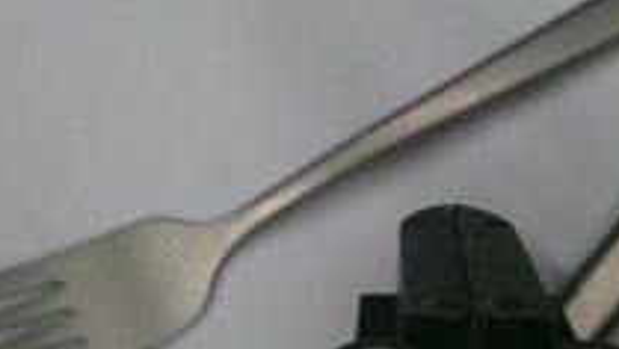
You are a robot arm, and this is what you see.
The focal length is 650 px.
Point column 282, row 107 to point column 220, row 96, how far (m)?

0.013 m

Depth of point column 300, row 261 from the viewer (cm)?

11.5 cm

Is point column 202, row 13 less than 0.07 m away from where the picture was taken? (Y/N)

N

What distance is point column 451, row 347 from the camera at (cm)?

7.0 cm

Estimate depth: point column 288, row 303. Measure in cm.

11.3 cm

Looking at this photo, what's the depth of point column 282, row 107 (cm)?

12.8 cm

